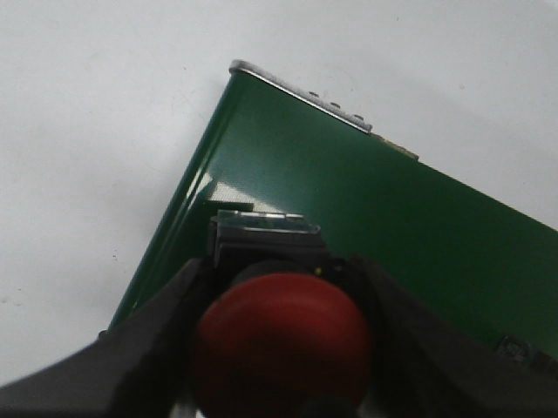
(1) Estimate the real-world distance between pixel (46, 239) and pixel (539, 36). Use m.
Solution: About 0.382 metres.
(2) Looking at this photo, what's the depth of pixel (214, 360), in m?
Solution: About 0.088 metres.
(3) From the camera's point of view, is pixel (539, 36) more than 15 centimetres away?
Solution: Yes.
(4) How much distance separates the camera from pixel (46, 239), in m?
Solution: About 0.263 metres.
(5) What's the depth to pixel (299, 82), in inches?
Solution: About 11.6 inches.
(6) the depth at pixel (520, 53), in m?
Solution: About 0.331 metres.
